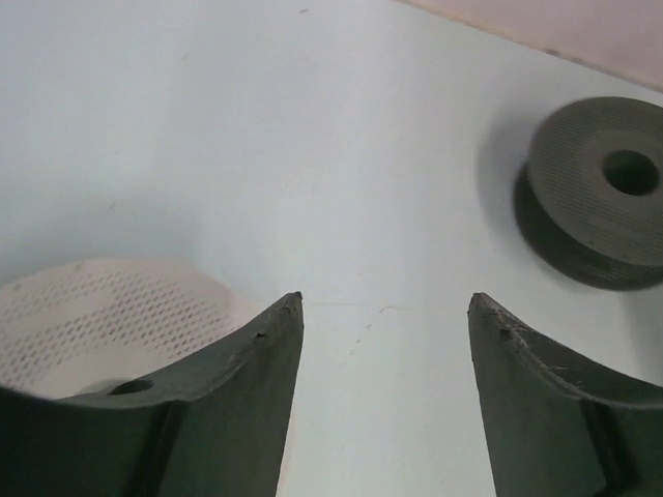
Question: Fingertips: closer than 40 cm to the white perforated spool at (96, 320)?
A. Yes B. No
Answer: A

